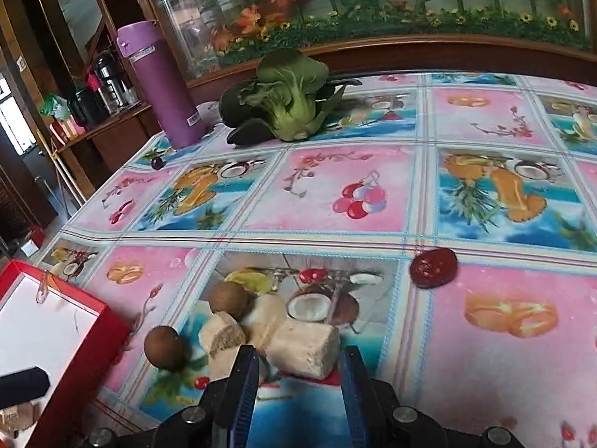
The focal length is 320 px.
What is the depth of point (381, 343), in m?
0.150
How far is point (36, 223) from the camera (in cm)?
267.8
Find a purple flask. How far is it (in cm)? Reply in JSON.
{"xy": [142, 43], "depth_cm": 32.1}
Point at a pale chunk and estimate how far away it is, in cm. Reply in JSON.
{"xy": [301, 347], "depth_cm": 13.4}
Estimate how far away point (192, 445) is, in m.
0.068
